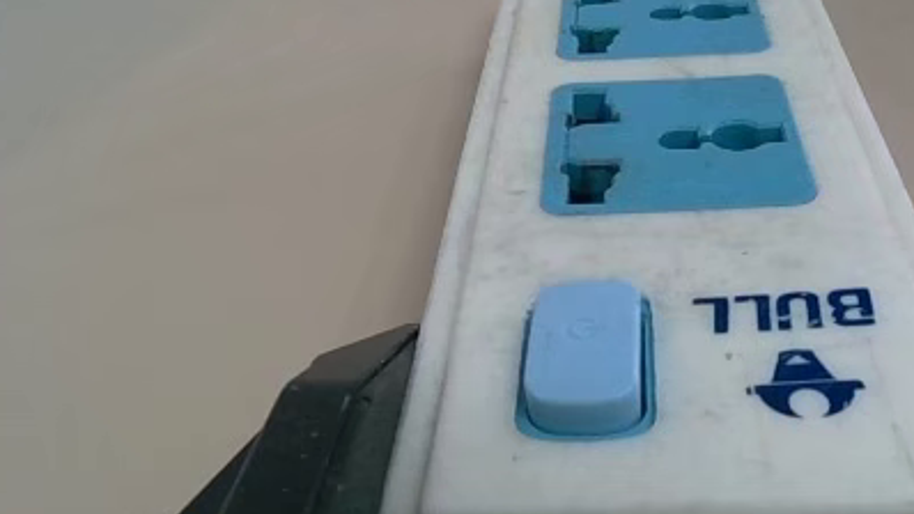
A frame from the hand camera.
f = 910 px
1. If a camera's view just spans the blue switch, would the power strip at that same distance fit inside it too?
no
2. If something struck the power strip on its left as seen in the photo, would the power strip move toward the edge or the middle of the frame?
the edge
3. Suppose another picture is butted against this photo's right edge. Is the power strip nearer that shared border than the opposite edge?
yes
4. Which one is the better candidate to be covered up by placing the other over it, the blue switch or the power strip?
the blue switch
